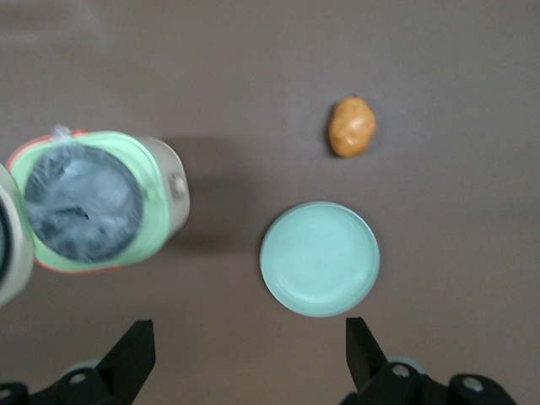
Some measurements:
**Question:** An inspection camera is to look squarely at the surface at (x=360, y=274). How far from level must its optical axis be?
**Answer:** 73 deg

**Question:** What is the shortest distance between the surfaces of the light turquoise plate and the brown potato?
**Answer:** 8 cm

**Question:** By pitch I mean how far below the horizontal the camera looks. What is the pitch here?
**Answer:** 81 deg

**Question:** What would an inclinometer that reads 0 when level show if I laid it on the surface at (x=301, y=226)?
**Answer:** 8 deg

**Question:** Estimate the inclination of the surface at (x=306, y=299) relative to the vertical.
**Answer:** 75 deg

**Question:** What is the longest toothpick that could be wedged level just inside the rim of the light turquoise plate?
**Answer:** 19 cm

